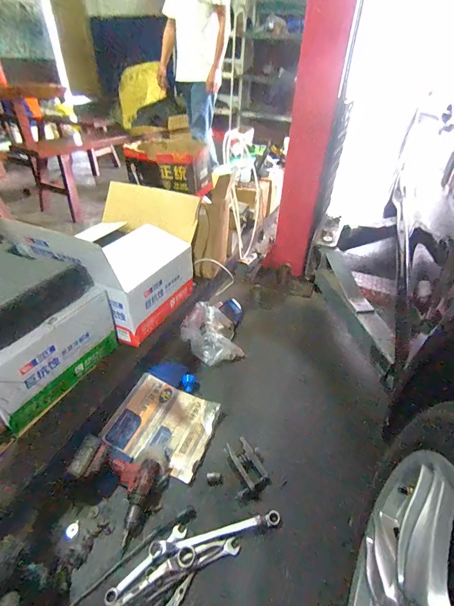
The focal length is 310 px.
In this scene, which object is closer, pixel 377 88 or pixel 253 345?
pixel 253 345

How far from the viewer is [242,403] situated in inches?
43.33

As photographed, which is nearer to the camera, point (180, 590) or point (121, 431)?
point (180, 590)

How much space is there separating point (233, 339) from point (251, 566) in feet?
2.61

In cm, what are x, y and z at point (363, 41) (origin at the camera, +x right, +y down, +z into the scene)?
(79.9, -153.2, 180.5)

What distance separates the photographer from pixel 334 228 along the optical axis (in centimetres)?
169.0

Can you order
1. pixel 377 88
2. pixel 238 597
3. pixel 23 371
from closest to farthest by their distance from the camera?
1. pixel 238 597
2. pixel 23 371
3. pixel 377 88

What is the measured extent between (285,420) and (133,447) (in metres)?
0.50

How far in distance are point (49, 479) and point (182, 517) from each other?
1.225ft

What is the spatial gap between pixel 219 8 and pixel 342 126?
1553 mm

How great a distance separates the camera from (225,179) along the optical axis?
1.43 meters

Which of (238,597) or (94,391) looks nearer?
(238,597)

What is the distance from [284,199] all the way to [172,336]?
0.95 metres

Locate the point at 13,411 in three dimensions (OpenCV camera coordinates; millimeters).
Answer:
(-559, 283, 808)

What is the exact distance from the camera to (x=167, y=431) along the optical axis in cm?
103.7

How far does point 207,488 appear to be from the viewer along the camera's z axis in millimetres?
887

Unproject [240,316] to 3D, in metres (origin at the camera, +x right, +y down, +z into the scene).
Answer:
(0.065, 0.065, 1.487)

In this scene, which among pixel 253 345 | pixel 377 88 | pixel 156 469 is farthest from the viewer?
pixel 377 88

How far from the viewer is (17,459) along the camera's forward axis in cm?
82.1

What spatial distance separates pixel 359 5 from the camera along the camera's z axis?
1.15 metres

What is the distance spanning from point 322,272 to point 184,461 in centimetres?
111.8

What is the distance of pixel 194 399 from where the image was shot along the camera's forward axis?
3.695 feet

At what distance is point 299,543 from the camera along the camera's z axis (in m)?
0.76
